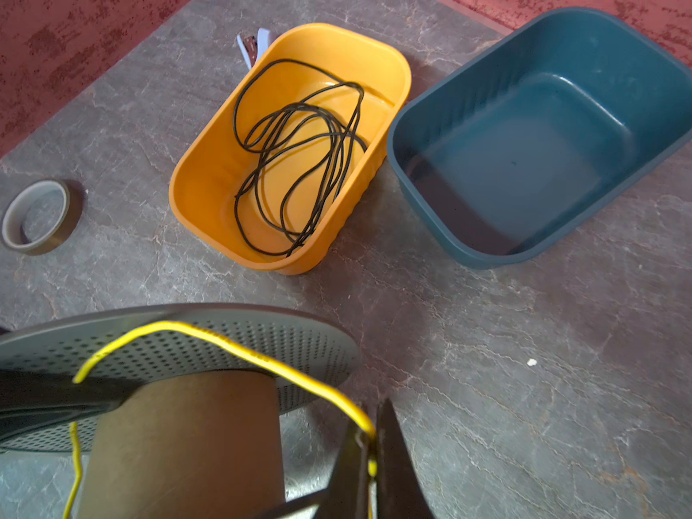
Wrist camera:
If the robot picked up the flange at (256, 330), which horizontal direction would it need to carry it to reach the blue bin at (451, 90)? Right.
camera-relative depth of the orange bin at (208, 180) versus the flange at (256, 330): farther or closer? Farther.
What horizontal direction, left or right, takes the orange bin at (208, 180) to the blue bin at (451, 90) in this picture? Right.
Going by the picture alone, is the flange at (256, 330) up or down from the blue bin at (451, 90)? One word. Down.
in terms of distance from the camera, is the flange at (256, 330) farther or closer than the blue bin at (451, 90)? Closer.
